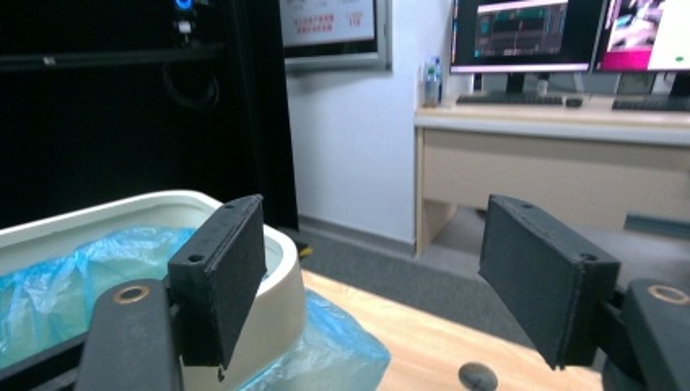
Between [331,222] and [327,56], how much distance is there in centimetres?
90.0

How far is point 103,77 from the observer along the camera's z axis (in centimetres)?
126.3

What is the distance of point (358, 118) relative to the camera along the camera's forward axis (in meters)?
1.691

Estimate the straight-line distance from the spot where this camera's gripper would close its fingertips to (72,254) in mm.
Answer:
216

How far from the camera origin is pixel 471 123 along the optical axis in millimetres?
1406

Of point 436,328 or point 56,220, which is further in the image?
point 436,328

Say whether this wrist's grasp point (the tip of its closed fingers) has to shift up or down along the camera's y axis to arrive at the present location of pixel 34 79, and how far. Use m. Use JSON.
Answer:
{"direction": "up", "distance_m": 0.378}

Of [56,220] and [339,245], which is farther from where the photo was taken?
[339,245]

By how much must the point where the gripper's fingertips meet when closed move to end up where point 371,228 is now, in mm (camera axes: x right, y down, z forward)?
(144, 168, 1797)

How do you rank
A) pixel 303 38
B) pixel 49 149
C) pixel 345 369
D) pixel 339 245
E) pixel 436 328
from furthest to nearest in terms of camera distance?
pixel 339 245 → pixel 303 38 → pixel 49 149 → pixel 436 328 → pixel 345 369

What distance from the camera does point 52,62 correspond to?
1.085 metres

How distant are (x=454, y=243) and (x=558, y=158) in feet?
2.395

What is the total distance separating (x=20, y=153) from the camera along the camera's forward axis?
44.16 inches

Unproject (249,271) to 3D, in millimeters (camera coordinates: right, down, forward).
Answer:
(-23, 19, 88)

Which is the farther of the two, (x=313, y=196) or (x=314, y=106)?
(x=313, y=196)

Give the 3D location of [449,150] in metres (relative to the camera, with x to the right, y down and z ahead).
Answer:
(0.460, -0.196, 1.524)

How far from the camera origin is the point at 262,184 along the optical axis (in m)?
1.781

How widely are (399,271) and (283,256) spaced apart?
159.5 centimetres

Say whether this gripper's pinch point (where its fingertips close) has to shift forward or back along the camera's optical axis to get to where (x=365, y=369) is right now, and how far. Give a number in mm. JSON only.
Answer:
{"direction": "forward", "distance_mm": 55}

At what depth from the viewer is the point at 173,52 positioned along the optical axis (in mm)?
1382

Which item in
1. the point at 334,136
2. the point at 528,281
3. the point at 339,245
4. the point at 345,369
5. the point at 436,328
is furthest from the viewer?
the point at 339,245

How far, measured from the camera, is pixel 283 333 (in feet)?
0.478

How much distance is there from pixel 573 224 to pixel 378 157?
85.7 centimetres

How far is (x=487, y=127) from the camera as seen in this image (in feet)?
4.523

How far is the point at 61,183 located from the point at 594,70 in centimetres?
208.9

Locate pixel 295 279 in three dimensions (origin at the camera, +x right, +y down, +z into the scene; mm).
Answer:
(-21, 36, 152)

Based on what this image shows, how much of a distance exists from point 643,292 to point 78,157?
1.566 m
